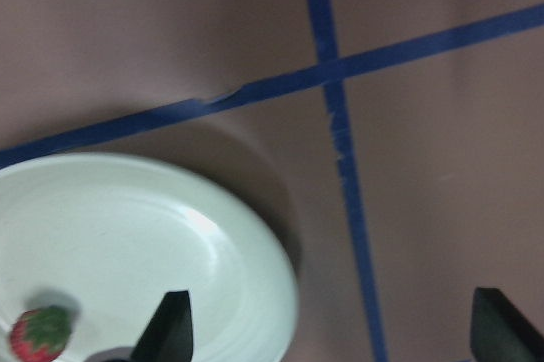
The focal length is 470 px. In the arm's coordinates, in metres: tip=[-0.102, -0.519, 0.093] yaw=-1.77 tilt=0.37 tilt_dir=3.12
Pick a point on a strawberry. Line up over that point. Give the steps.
Strawberry: at (39, 337)
Spot straight below the gripper: (310, 165)
Gap right in the image ≈ -0.150 m
Gap up in the image ≈ -0.082 m
Image right, in the arm's axes = (cos(yaw), sin(yaw)) = (cos(-1.77), sin(-1.77)) = (-0.198, -0.980)
Image up, in the arm's axes = (-sin(yaw), cos(yaw)) = (0.980, -0.198)
Move = gap right × image right + gap up × image up = -0.150 × (-0.198, -0.980) + (-0.082) × (0.980, -0.198) = (-0.051, 0.163) m
Goal = tip + move = (-0.102, -0.519) + (-0.051, 0.163) = (-0.153, -0.356) m
Length of the move = √((-0.051)² + 0.163²) = 0.171 m
Lined up already (within 0.02 m)? 0.171 ≥ 0.02, so no
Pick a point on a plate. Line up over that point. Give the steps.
Plate: at (96, 233)
Spot straight below the gripper: (310, 165)
Gap right in the image ≈ -0.113 m
Gap up in the image ≈ -0.032 m
Image right, in the arm's axes = (cos(yaw), sin(yaw)) = (cos(-1.77), sin(-1.77)) = (-0.198, -0.980)
Image up, in the arm's axes = (-sin(yaw), cos(yaw)) = (0.980, -0.198)
Move = gap right × image right + gap up × image up = -0.113 × (-0.198, -0.980) + (-0.032) × (0.980, -0.198) = (-0.009, 0.117) m
Goal = tip + move = (-0.102, -0.519) + (-0.009, 0.117) = (-0.111, -0.402) m
Length of the move = √((-0.009)² + 0.117²) = 0.117 m
Lined up already (within 0.02 m)? 0.117 ≥ 0.02, so no
